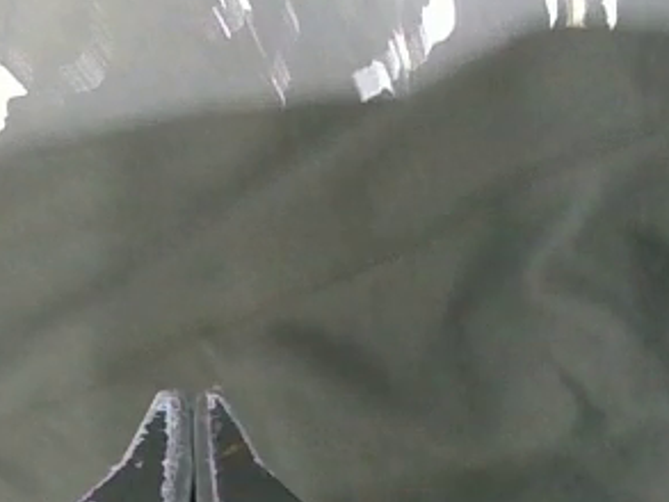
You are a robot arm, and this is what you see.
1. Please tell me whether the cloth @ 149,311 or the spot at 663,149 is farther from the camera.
The cloth @ 149,311
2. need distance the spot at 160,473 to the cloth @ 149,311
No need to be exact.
~0.10 m
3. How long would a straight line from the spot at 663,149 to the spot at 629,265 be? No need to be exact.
~0.02 m
